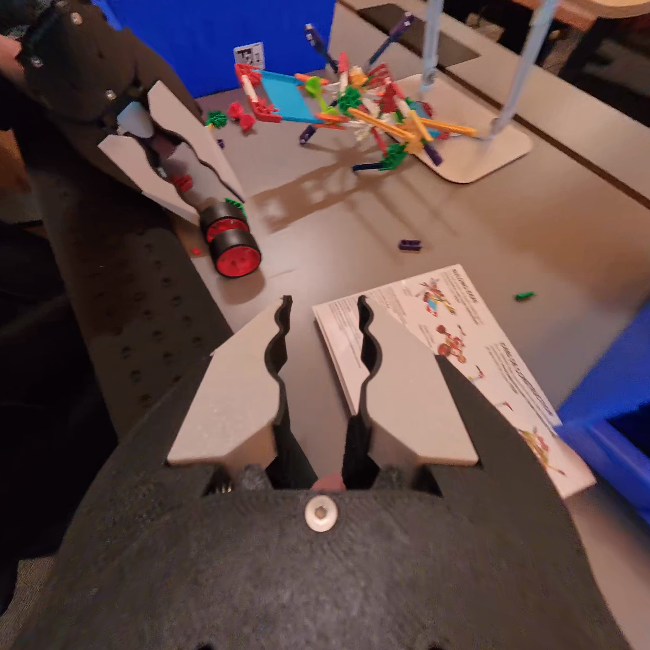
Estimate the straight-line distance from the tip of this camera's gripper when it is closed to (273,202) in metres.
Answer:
0.208

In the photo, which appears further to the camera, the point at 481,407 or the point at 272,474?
the point at 272,474

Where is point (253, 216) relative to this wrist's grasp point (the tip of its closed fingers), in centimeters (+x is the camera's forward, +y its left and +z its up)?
(14.6, 7.9, 10.3)

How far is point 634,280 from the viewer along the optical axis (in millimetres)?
287

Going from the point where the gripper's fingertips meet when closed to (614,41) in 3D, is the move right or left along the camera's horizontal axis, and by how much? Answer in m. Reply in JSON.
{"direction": "right", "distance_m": 0.950}

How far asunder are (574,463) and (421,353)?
18.2cm

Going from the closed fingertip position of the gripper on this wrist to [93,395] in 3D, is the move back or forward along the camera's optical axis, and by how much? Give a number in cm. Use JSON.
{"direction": "forward", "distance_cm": 13.9}

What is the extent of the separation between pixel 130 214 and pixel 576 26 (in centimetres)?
184.3

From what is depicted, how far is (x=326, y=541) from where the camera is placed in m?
0.046

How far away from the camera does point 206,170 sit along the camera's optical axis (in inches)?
12.77

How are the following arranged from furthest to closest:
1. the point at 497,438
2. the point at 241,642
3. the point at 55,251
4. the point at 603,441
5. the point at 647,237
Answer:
1. the point at 647,237
2. the point at 55,251
3. the point at 603,441
4. the point at 497,438
5. the point at 241,642

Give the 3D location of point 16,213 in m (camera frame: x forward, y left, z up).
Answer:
(0.490, 0.555, 0.200)

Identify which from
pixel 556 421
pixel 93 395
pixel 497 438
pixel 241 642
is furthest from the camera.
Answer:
pixel 93 395

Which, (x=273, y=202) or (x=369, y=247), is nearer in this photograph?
(x=369, y=247)

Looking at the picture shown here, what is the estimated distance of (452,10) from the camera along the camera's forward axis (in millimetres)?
1625

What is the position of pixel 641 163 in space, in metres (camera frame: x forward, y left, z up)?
(0.378, -0.438, 0.224)

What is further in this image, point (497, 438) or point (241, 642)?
point (497, 438)

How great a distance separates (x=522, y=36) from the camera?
1427 millimetres

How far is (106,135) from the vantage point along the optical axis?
0.217 m

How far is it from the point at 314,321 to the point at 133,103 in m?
0.237

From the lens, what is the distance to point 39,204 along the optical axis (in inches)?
10.38

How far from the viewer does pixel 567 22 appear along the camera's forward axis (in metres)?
1.133

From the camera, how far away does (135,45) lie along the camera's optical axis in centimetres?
20.4

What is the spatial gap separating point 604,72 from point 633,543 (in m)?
1.490

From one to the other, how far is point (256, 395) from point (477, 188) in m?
0.383

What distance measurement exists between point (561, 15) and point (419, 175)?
161.9 cm

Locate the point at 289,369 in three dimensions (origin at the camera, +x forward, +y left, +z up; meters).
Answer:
(0.227, 0.029, -0.037)
